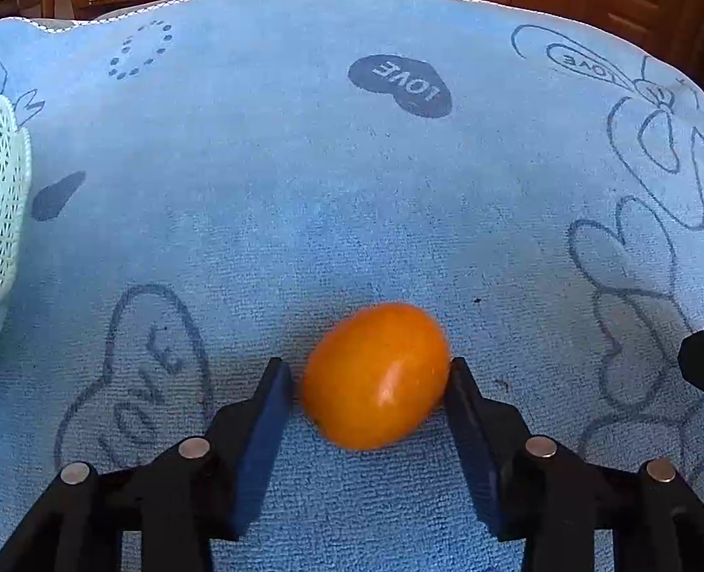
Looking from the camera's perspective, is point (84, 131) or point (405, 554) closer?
point (405, 554)

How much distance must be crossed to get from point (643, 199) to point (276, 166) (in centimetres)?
20.1

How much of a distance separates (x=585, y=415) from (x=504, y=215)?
0.095 m

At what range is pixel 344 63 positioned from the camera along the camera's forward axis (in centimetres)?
25.1

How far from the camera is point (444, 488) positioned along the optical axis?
0.111m

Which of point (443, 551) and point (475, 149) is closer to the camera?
point (443, 551)

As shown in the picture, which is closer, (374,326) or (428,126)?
(374,326)

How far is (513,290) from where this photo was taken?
15.3 cm

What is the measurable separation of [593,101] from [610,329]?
207 millimetres

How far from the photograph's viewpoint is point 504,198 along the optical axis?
0.183 meters

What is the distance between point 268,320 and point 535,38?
1.150ft

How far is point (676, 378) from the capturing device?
0.426ft

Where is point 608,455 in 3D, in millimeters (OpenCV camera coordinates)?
(88, 60, 115)

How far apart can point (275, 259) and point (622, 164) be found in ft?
0.694

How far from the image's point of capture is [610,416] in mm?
123

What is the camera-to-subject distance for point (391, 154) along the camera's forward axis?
0.642 ft

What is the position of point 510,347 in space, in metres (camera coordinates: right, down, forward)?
(0.056, 0.022, 0.139)

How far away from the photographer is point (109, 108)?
22.0cm

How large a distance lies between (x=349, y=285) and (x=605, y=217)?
5.35 inches

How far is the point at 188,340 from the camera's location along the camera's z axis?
0.441 ft

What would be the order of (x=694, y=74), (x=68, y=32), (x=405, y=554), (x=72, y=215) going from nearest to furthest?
(x=405, y=554) → (x=72, y=215) → (x=68, y=32) → (x=694, y=74)

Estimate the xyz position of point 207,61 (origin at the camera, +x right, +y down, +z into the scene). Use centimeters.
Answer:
(-10.3, -15.6, 24.9)

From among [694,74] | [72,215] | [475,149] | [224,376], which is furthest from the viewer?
[694,74]
